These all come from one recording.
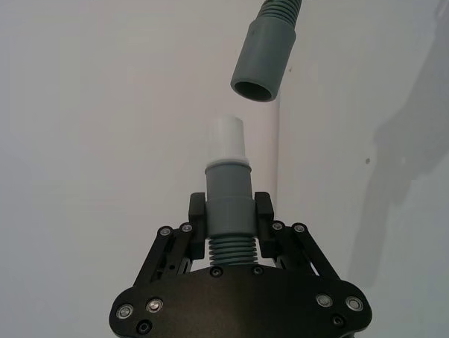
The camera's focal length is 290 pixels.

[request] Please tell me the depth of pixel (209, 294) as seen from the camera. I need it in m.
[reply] 0.107
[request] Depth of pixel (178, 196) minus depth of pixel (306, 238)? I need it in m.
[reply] 0.309
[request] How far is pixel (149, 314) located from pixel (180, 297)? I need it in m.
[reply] 0.012
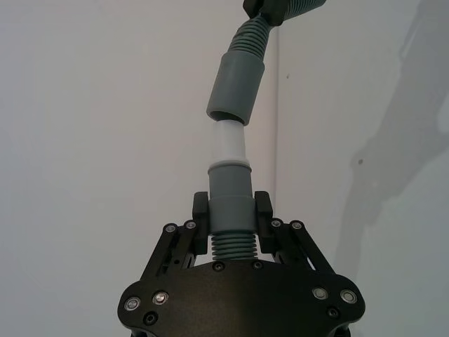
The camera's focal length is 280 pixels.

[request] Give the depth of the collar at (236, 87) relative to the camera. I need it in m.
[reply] 0.167
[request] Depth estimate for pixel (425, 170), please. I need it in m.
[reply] 0.251
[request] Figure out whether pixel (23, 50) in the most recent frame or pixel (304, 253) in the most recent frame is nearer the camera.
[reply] pixel (304, 253) in the most recent frame
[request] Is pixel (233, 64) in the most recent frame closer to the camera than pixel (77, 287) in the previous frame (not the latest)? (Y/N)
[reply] Y
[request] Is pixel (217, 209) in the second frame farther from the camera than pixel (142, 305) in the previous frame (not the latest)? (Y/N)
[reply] Y
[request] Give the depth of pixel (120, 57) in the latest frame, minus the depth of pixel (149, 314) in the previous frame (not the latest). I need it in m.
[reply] 0.395
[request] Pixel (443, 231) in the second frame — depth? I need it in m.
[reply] 0.219
